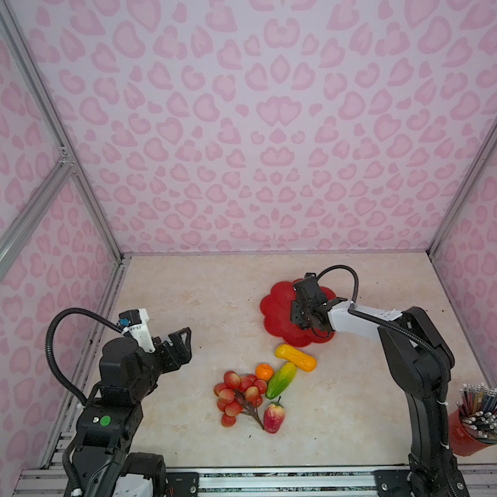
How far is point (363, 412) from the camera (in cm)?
86.5
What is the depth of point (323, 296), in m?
0.829
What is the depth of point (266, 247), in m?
1.255
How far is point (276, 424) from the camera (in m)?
0.815
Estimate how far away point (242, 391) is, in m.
0.847
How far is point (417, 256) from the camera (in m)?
1.242
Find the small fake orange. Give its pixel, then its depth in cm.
(264, 371), 89.1 cm
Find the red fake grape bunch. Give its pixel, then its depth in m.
(240, 394), 0.856 m
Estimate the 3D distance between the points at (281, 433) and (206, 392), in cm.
22.5
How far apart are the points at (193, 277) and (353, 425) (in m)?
0.693
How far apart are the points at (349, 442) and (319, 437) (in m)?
0.072
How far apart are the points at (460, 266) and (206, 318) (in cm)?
87.8
